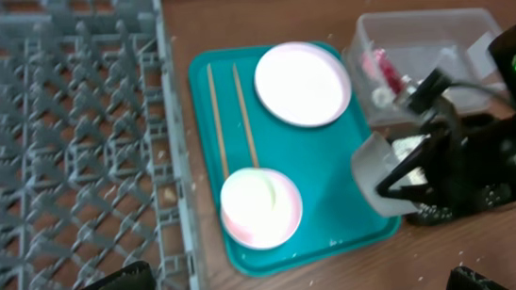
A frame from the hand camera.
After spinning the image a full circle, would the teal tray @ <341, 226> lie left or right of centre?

right

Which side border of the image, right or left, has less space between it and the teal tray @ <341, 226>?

right

